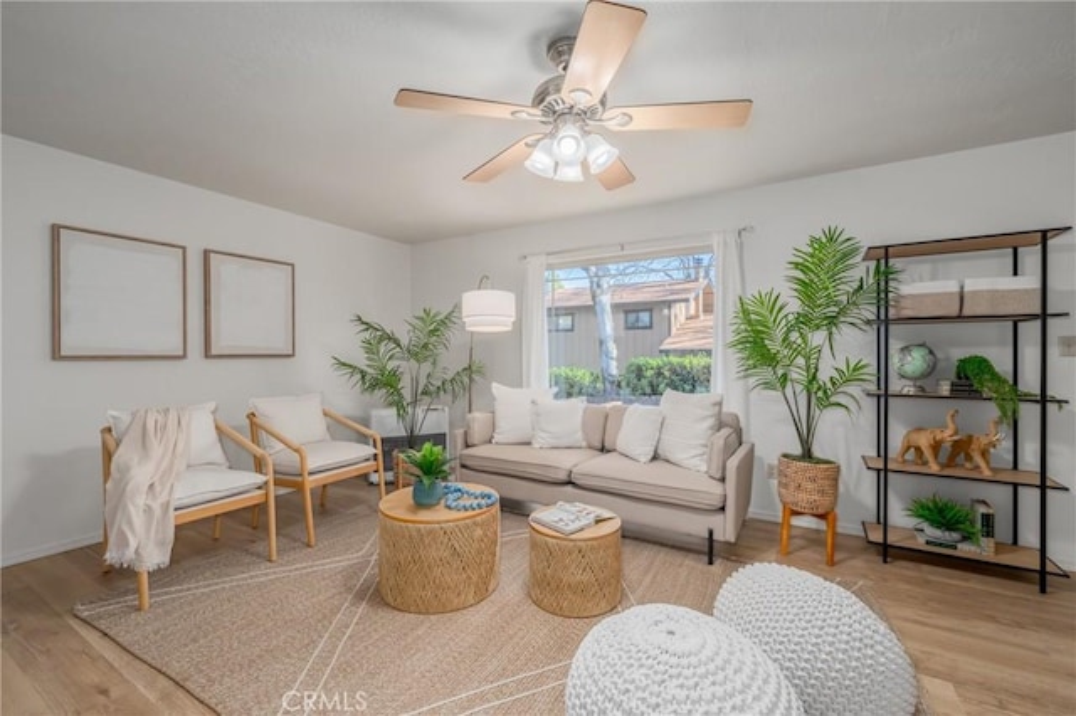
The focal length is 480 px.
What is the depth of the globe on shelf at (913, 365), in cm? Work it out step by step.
Edges: (915, 343), (915, 393)
Physical span ≈ 29.8 cm
Span in pixels = 393 − 343 = 50 px
Depth = focal length × physical span ÷ span in pixels = 480 × 29.8 ÷ 50 = 286.1 cm
